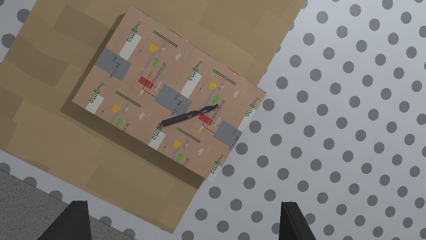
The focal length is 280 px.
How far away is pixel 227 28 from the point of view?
0.40 m

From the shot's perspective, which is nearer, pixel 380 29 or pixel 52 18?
pixel 52 18

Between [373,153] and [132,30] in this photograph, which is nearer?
[132,30]

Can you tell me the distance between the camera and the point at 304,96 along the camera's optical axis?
42.2 cm

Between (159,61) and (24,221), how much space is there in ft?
3.11

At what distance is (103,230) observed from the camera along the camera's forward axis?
1019mm

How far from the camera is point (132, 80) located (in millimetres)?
367

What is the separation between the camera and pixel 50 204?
990 mm

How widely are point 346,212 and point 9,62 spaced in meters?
0.53

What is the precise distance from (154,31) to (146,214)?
25.2 centimetres

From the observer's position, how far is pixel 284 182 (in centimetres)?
42.8

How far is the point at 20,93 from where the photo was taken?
0.37 metres

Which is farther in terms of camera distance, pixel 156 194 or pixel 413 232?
pixel 413 232

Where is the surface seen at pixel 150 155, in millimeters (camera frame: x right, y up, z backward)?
(-88, -50, -399)

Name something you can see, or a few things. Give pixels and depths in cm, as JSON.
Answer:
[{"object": "book", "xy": [166, 88], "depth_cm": 37.3}]

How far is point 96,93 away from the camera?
362mm

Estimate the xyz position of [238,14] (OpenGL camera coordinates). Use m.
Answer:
(0.035, 0.148, -0.400)

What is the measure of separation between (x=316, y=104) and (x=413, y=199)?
227mm
